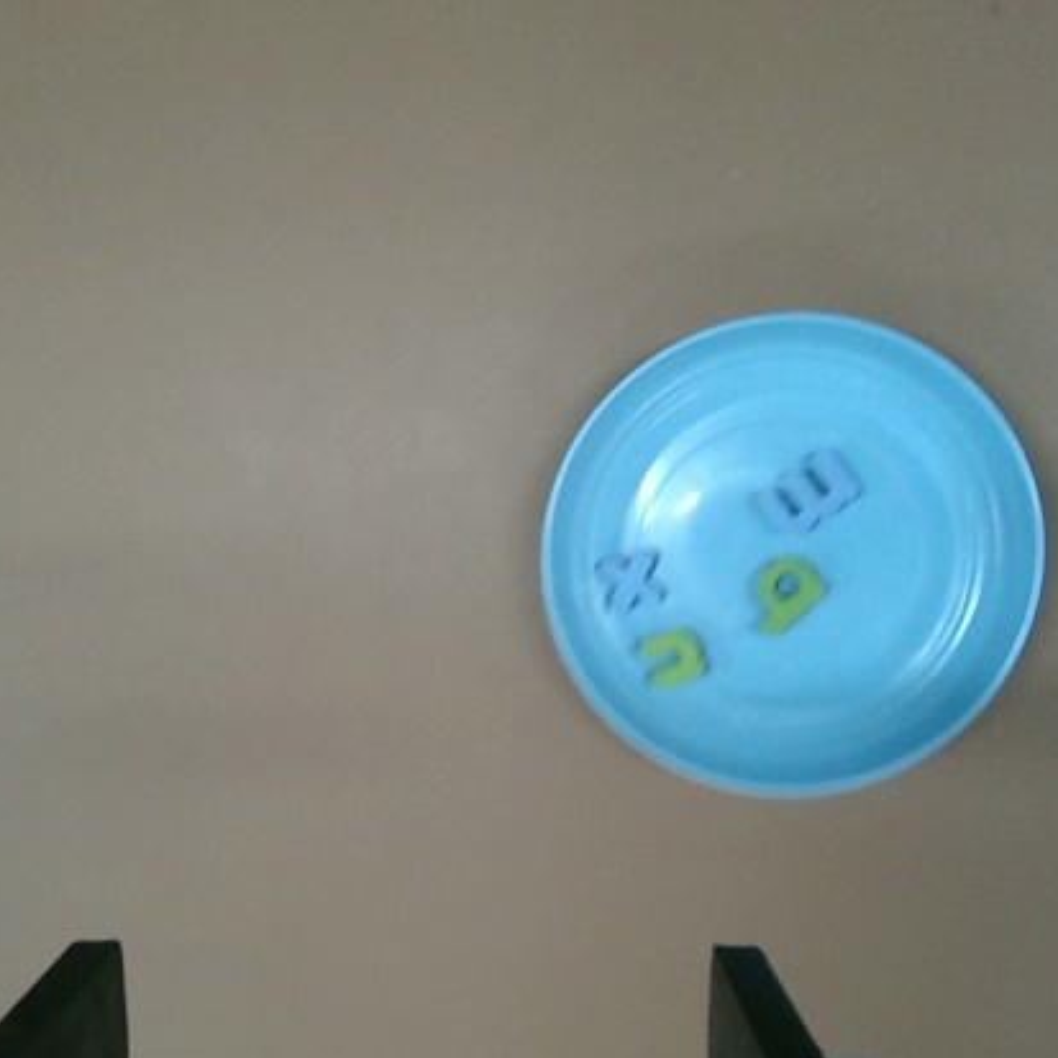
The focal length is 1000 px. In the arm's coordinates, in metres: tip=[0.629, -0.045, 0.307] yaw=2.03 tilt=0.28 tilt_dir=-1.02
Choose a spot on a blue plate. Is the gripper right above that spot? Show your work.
Blue plate: pixel (931, 513)
Going straight down, the gripper lands at: (641, 686)
Error right in the picture: about 0.119 m
Error up in the picture: about 0.075 m
Picture right, in the arm's axes = (cos(yaw), sin(yaw)) = (cos(2.03), sin(2.03)) = (-0.443, 0.896)
Picture up, in the arm's axes = (-sin(yaw), cos(yaw)) = (-0.896, -0.443)
Move = error right * picture right + error up * picture up = 0.119 * (-0.443, 0.896) + 0.075 * (-0.896, -0.443) = (-0.120, 0.073) m
New position = tip + move = (0.629, -0.045) + (-0.120, 0.073) = (0.509, 0.028) m
Length of the move = sqrt((-0.120)^2 + 0.073^2) = 0.140 m
Lined up (within 0.02 m)? 0.140 >= 0.02, so no
